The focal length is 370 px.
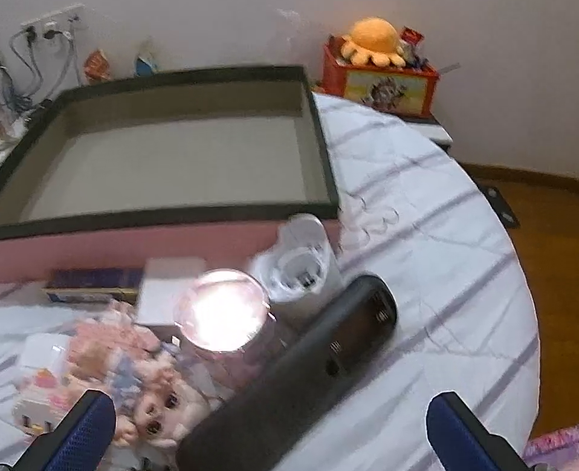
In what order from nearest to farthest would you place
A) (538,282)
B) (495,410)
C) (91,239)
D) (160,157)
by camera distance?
1. (495,410)
2. (91,239)
3. (160,157)
4. (538,282)

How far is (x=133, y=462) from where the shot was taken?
0.154m

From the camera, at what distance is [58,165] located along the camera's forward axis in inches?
13.27

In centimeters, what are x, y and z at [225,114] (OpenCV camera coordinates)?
(-6.9, -13.5, 39.5)

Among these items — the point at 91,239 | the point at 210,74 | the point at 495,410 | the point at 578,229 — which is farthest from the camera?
the point at 578,229

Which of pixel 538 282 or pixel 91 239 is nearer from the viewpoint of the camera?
pixel 91 239

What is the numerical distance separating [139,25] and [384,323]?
1208 millimetres

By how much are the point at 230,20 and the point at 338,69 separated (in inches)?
15.08

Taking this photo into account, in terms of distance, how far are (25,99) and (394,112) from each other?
4.217ft

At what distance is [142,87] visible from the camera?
1.213 ft

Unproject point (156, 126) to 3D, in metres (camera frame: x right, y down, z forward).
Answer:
(-0.144, -0.124, 0.383)

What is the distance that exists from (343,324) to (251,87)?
0.294 meters

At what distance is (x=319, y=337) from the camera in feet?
0.586

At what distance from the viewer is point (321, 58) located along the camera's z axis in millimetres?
1157

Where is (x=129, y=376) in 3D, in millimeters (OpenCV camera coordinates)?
(-73, 62, 149)

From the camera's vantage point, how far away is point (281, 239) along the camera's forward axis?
21.4cm

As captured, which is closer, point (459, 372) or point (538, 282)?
point (459, 372)

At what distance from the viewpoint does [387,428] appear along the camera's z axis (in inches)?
6.80

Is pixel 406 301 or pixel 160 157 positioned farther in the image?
pixel 160 157

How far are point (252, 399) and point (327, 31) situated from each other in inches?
47.35

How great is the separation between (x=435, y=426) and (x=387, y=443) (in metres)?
0.087

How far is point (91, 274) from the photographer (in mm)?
228

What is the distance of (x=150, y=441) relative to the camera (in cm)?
14.7
